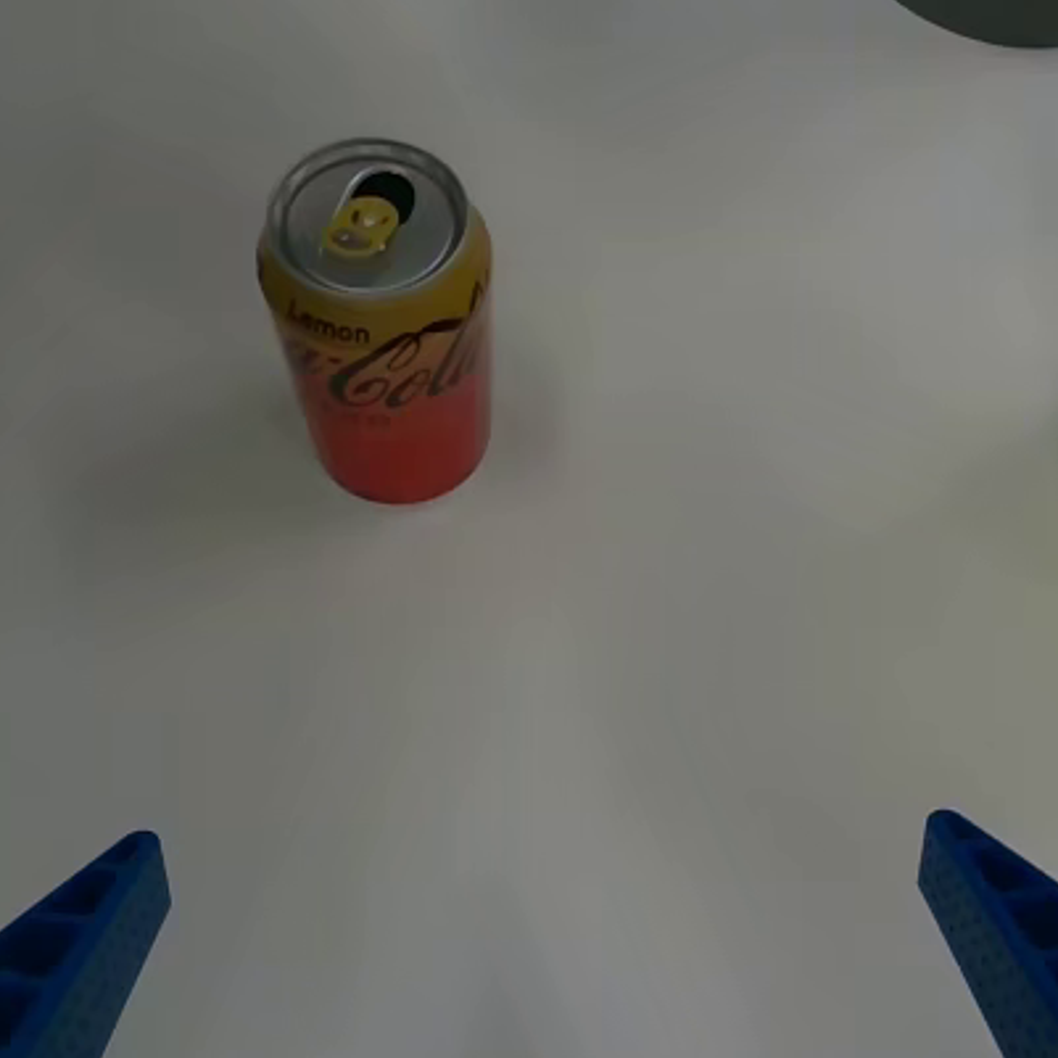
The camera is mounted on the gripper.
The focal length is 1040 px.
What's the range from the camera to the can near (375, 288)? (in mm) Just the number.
267

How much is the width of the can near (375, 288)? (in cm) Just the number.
5.9

